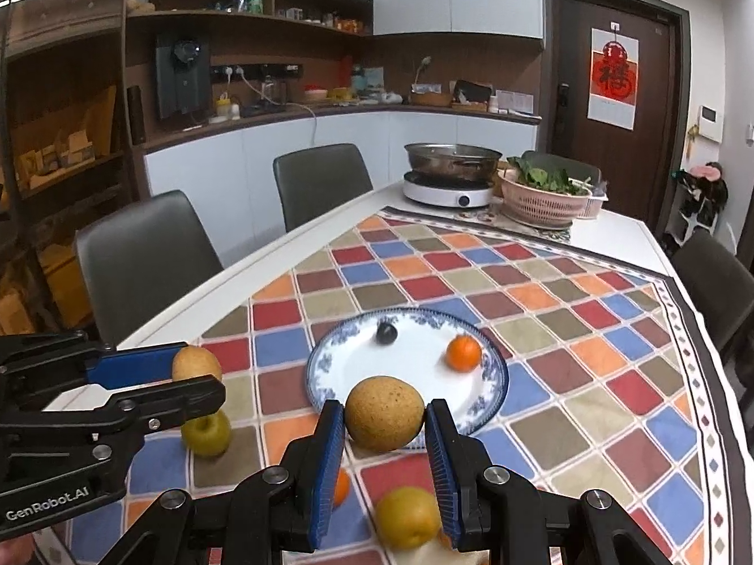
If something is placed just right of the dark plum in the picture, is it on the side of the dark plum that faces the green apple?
No.
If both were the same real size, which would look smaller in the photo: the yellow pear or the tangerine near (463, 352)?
The tangerine.
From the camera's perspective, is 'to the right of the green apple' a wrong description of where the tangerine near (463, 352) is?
No.
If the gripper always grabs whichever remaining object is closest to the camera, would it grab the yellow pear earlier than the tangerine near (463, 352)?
Yes.
